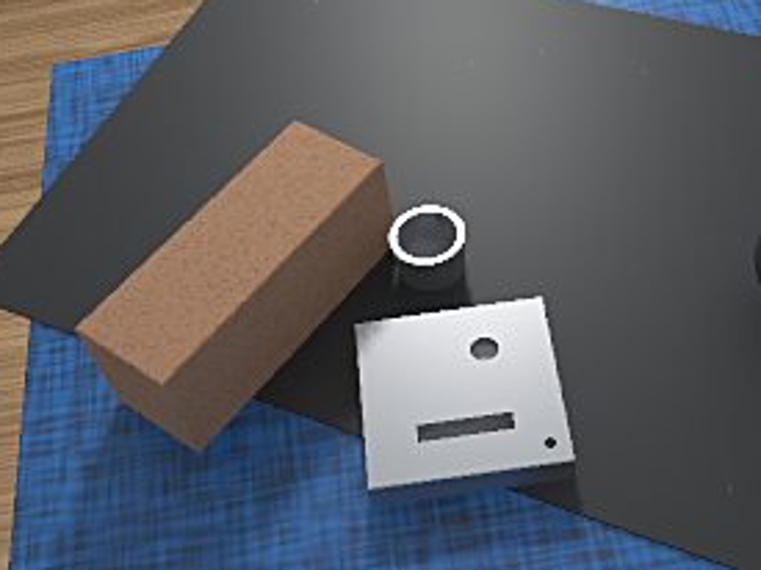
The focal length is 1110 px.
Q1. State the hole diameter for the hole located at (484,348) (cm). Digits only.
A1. 1.3

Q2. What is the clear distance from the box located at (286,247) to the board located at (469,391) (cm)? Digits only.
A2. 2.3

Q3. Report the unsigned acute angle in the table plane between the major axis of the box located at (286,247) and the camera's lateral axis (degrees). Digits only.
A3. 52

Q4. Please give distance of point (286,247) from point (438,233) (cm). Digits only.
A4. 9.0

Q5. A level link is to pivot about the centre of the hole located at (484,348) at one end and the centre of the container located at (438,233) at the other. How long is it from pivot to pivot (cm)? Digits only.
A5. 6.7

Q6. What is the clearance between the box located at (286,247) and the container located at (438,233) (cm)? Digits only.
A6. 0.5

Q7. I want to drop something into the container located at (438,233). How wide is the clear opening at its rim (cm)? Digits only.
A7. 2.9

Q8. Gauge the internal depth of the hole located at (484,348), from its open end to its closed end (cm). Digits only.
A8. 0.5

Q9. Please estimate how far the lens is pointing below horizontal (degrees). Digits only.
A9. 51

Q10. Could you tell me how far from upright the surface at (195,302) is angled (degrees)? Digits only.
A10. 90

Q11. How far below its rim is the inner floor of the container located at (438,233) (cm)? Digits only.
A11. 1.7

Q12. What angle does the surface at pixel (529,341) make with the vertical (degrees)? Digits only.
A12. 90

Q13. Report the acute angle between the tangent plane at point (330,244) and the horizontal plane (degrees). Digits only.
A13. 90

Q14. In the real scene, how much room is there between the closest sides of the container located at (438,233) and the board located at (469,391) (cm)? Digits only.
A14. 2.3

